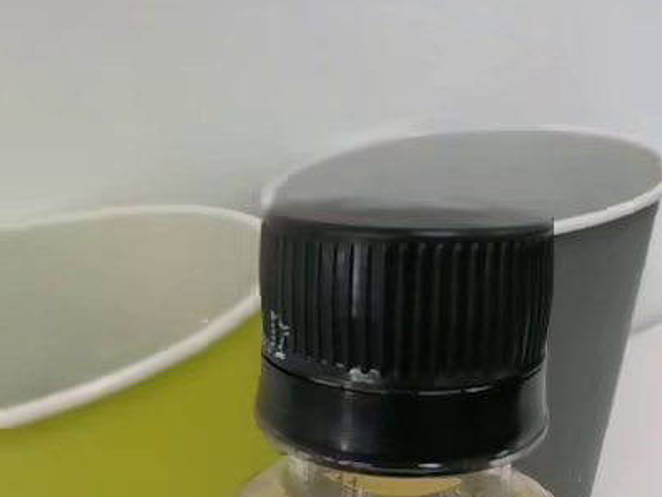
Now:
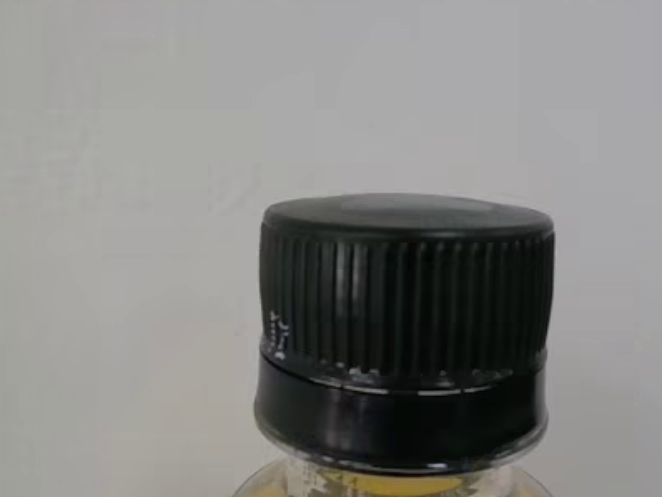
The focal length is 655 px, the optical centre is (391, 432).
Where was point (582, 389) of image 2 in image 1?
out of view
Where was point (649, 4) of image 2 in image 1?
out of view
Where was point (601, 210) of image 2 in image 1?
out of view
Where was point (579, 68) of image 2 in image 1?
out of view
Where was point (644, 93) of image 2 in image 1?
out of view
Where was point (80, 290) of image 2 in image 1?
out of view
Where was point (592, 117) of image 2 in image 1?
out of view
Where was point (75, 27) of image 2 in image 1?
out of view
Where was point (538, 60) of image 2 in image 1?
out of view
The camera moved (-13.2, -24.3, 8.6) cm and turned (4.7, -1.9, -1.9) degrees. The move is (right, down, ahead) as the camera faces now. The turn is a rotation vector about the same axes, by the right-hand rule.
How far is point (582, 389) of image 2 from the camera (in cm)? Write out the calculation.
In image 1: out of view, so can't triangulate
Estimated depth ~ 25.5 cm
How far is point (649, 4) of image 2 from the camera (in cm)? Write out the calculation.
In image 1: out of view, so can't triangulate
Estimated depth ~ 22.1 cm
